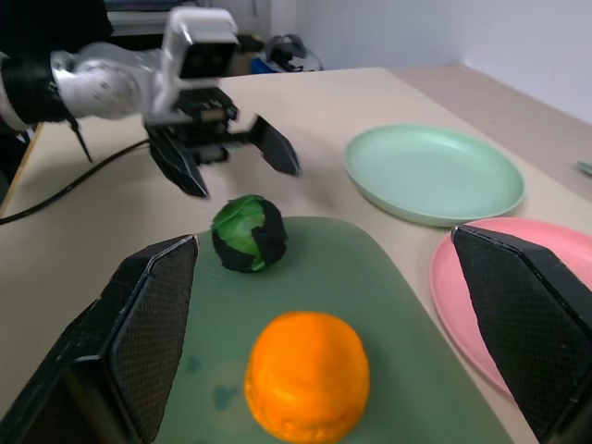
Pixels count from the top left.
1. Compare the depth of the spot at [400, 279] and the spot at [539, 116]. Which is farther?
The spot at [539, 116] sits farther back.
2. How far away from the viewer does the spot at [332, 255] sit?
I'd say 32.5 cm.
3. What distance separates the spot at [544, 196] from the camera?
Maybe 40.7 cm.
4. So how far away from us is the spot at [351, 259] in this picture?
It's roughly 32.2 cm from the lens.
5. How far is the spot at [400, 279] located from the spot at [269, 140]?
They're about 16.6 cm apart.
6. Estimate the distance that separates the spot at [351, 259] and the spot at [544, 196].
approx 25.4 cm
